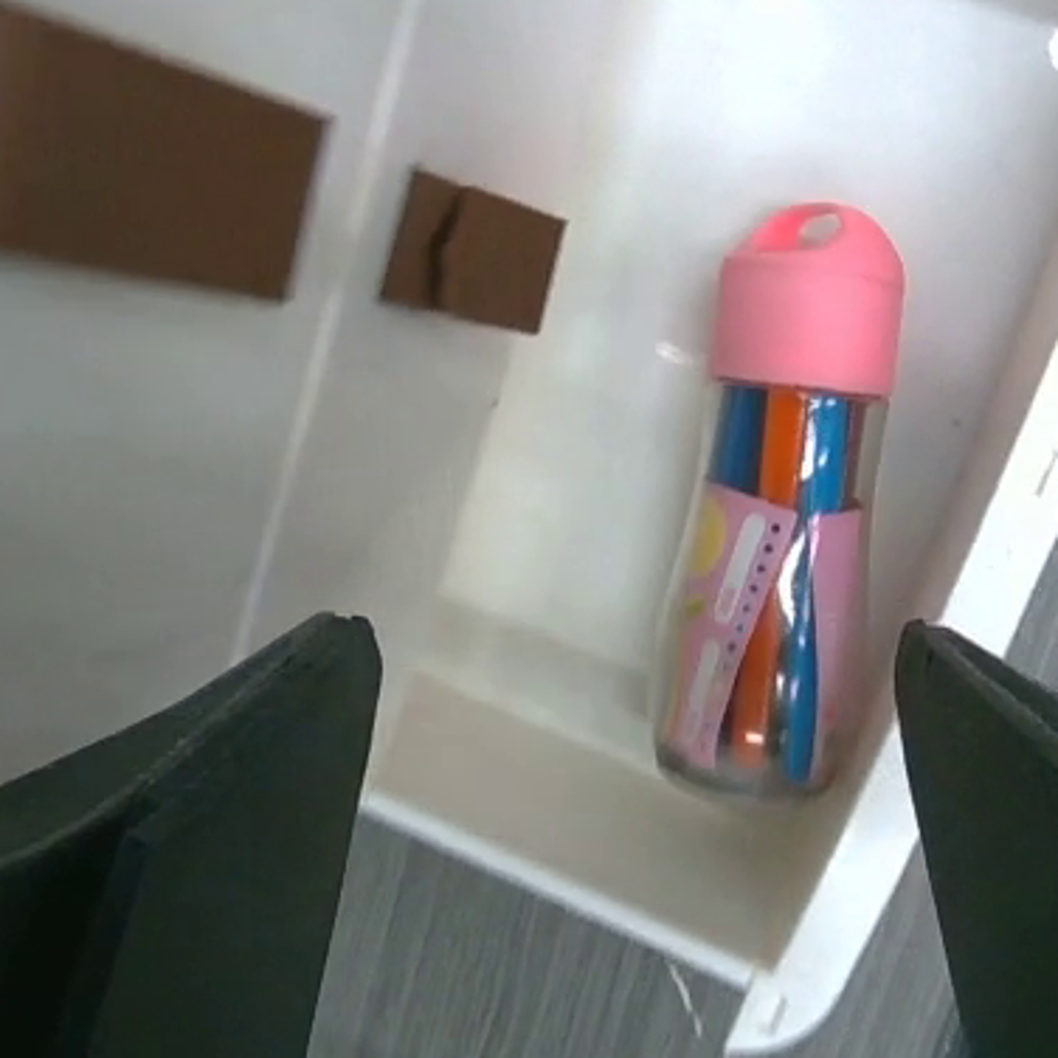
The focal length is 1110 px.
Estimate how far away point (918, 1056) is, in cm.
29.9
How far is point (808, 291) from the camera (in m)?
0.23
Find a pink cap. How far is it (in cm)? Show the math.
Location: (808, 302)
Edge pixels: (721, 284), (900, 306)
Size in pixels = √((900 − 721)² + (306 − 284)²) = 180 px
Actual size ≈ 3.9 cm
Distance from the camera = focal length × actual size ÷ size in pixels = 1110 × 3.9 ÷ 180 = 24.1 cm
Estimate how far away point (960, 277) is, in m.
0.27
